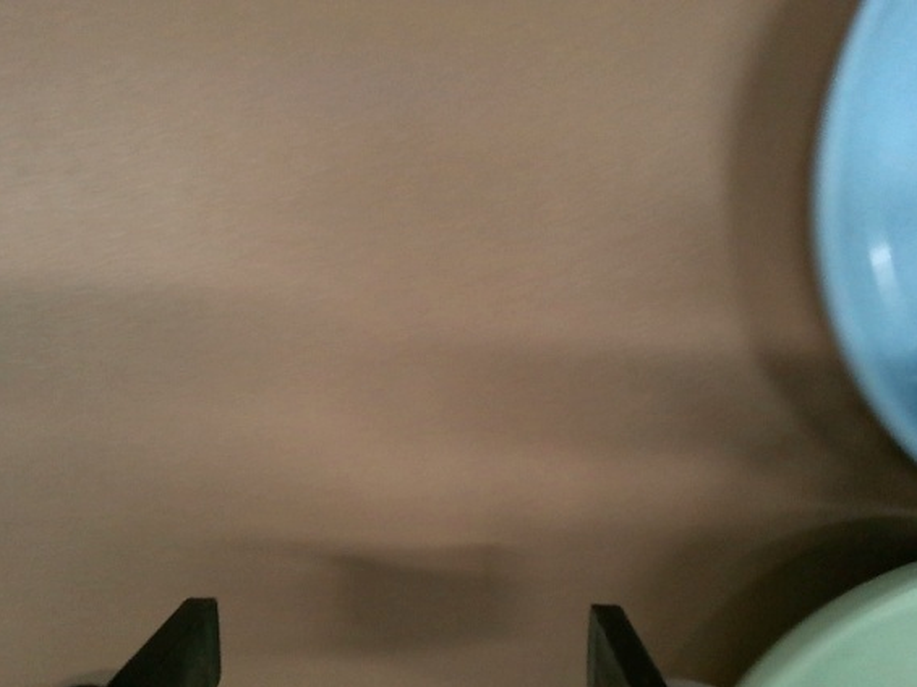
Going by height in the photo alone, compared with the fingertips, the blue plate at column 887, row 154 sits higher.
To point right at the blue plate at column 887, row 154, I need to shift 132 millimeters to the right and 127 millimeters up.
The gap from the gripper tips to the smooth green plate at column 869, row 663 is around 149 millimeters.
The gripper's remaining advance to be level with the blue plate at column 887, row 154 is 18 millimeters.
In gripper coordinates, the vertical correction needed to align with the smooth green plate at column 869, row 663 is 25 millimeters down.
